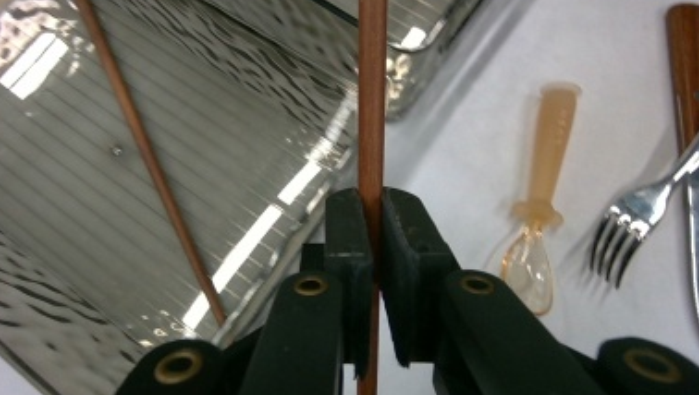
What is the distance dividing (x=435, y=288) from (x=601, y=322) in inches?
7.30

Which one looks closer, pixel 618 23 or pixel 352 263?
pixel 352 263

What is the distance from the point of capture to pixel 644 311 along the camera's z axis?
21.3cm

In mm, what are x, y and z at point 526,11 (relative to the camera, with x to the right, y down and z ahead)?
(111, -117, 254)

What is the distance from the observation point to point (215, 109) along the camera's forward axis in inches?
9.36

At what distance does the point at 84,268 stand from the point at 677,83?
1.154 feet

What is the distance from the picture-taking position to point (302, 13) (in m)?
0.19

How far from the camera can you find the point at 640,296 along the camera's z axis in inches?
8.43

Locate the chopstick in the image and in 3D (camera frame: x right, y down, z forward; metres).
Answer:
(370, 102), at (0.004, -0.020, 0.086)

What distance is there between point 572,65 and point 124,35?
28.0 cm

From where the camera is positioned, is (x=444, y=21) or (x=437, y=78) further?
(x=437, y=78)

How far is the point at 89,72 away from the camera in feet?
0.80

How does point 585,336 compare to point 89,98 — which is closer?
point 585,336

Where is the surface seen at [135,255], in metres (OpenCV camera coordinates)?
(-0.118, 0.032, 0.217)

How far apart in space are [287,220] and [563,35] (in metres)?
0.20

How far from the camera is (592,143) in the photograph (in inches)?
9.20

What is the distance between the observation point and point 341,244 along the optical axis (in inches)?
3.05

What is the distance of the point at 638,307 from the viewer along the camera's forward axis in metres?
0.21
